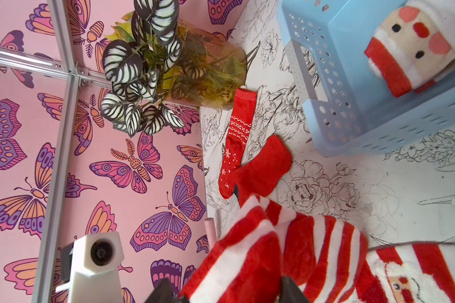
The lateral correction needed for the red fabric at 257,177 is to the right.
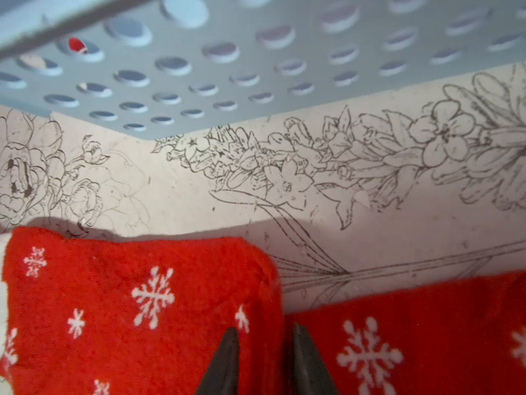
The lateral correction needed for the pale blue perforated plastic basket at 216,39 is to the left.
